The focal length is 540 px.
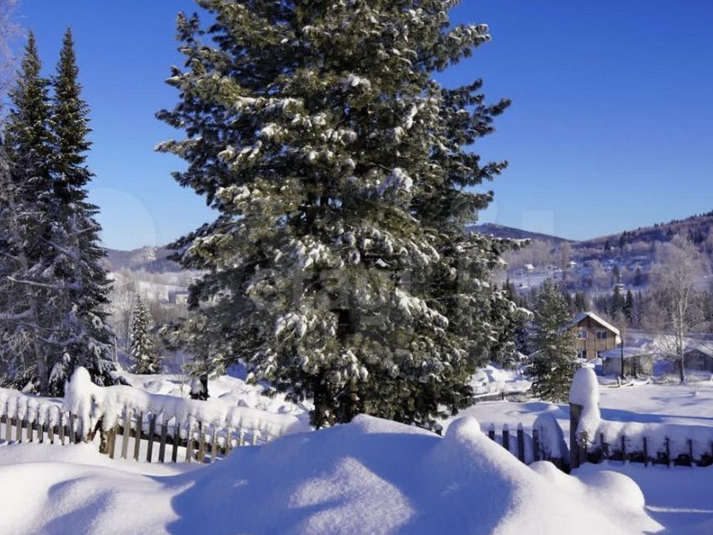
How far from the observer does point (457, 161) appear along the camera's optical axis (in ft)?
37.9

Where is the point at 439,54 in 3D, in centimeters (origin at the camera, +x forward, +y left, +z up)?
(1153, -176, 452)

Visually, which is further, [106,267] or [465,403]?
[106,267]

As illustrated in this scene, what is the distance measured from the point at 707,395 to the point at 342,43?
90.4ft

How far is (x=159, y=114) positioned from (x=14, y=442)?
6377 millimetres

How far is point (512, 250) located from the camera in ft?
38.6

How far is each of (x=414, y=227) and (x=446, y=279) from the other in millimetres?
1565

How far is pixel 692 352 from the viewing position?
5687 cm

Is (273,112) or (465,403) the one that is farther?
(465,403)

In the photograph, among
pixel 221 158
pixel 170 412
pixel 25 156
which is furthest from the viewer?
pixel 25 156

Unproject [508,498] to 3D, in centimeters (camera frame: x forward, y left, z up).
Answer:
(311, -85, -129)

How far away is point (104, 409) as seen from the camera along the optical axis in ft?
25.1

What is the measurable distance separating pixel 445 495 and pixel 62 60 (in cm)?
2216

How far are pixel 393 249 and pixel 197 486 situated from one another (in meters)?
5.61

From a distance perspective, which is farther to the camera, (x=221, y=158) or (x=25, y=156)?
(x=25, y=156)

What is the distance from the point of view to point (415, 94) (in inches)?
401

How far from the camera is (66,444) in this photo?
7.74 m

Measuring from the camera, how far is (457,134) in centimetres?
1183

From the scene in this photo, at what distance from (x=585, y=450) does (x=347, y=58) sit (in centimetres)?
750

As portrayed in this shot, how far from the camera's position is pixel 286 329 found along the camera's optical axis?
8.78 metres

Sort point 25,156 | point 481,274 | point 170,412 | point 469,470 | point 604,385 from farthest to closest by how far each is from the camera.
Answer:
1. point 604,385
2. point 25,156
3. point 481,274
4. point 170,412
5. point 469,470

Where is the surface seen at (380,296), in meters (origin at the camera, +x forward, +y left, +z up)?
(9.09, -0.39, -0.47)

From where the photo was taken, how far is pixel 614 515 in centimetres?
372
